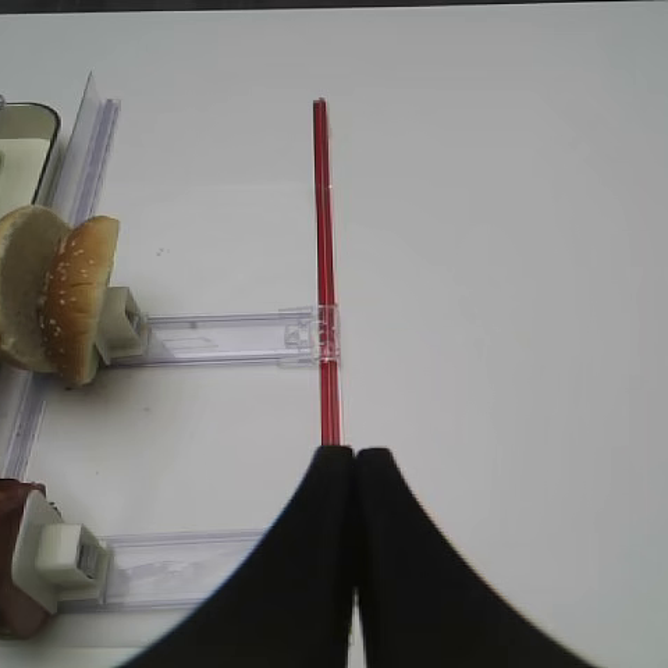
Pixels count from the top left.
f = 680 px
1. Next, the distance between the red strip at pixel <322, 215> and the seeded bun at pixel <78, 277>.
roughly 0.186 meters
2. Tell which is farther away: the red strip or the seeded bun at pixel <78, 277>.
the red strip
